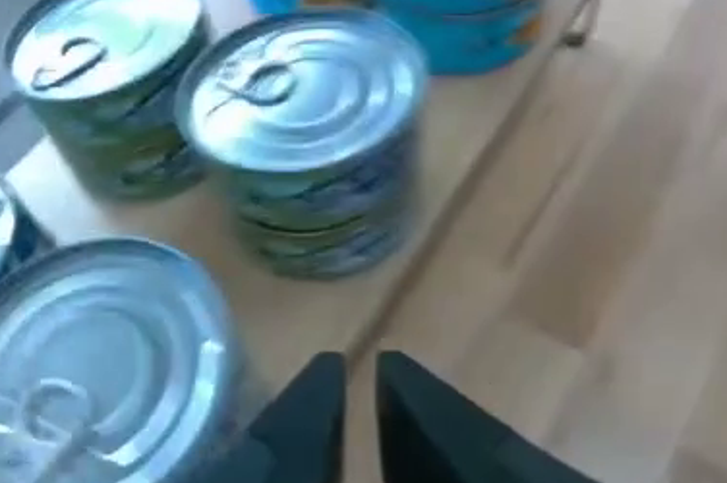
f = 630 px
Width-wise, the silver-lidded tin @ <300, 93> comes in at 7.4 cm.
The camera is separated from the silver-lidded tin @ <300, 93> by 21.3 cm.
